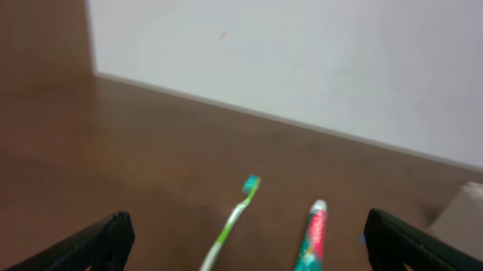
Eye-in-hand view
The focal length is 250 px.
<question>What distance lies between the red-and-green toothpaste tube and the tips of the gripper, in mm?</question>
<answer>228 mm</answer>
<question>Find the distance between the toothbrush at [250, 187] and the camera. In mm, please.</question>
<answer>394 mm</answer>
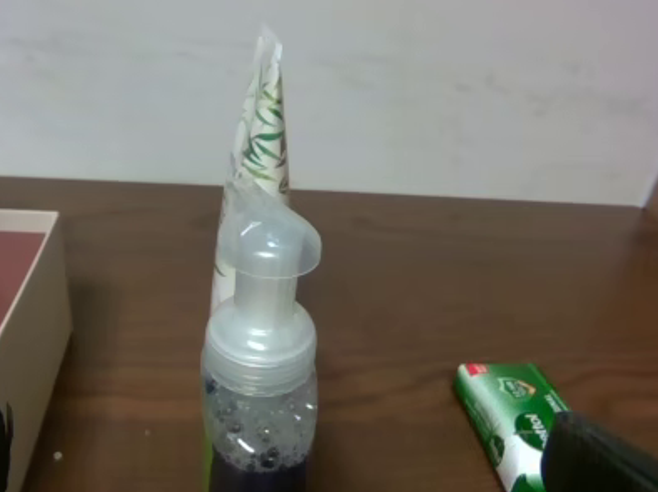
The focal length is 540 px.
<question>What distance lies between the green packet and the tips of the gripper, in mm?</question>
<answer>267 mm</answer>
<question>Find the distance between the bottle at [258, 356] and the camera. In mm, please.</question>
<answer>184 mm</answer>
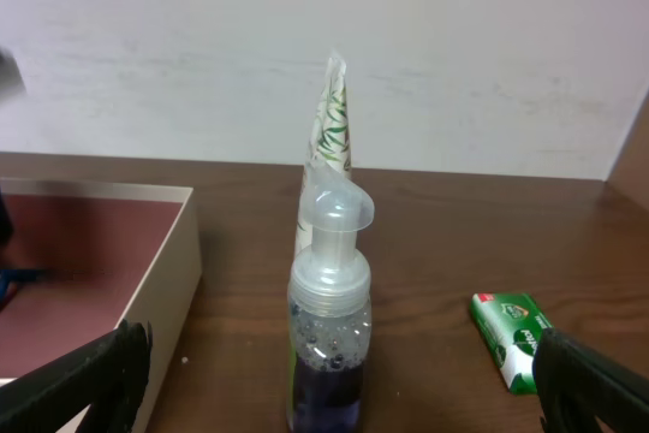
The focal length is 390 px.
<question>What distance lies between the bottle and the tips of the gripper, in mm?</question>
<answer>89 mm</answer>
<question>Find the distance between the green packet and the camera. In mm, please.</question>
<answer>320 mm</answer>
